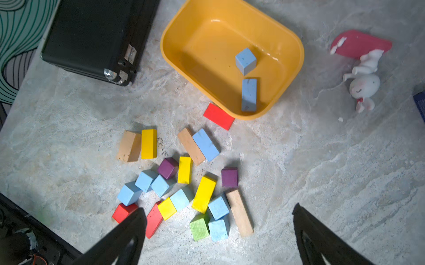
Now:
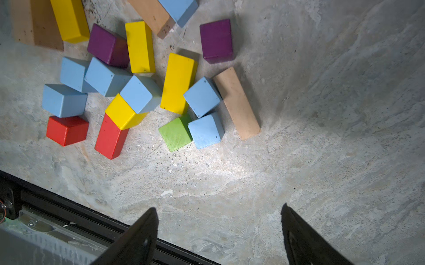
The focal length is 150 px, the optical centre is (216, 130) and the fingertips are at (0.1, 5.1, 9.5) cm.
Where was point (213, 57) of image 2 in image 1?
[227, 185]
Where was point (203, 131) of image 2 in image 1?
[217, 229]
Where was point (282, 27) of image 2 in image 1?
[265, 170]
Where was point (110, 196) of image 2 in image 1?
out of view
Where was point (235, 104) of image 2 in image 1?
[238, 212]
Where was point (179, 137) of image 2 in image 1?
[201, 231]
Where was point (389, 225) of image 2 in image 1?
out of view
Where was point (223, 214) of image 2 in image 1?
out of view
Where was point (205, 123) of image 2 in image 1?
[219, 224]
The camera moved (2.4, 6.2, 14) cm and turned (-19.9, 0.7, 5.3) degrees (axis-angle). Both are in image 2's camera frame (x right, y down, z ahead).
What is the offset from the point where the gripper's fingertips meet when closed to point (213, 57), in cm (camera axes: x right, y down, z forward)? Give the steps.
In image 1: (227, 185)
Lens distortion: small, but non-square pixels can throw off triangulation
Depth by eye ~ 14.6 cm
Right of the camera ~ -0.2 cm
Down from the camera ~ -6.7 cm
From the fingertips = (right, down, depth) - fingertips = (-0.2, -6.7, 14.6) - (0.1, 5.1, 9.5) = (-0.3, -11.8, 5.1) cm
Between the fingers? no
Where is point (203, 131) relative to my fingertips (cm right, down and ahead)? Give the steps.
In image 1: (217, 229)
Lens distortion: small, but non-square pixels can throw off triangulation
Depth by eye ~ 16.3 cm
Right of the camera = (x - centre x) * depth / focal length = (203 - 216) * 16.3 / 150 = -1.4 cm
Down from the camera = (y - centre y) * depth / focal length = (131 - 130) * 16.3 / 150 = 0.1 cm
From the fingertips = (right, down, depth) - fingertips = (-1.4, 0.1, 16.3) - (0.1, 5.1, 9.5) = (-1.5, -5.0, 6.8) cm
Between the fingers? no
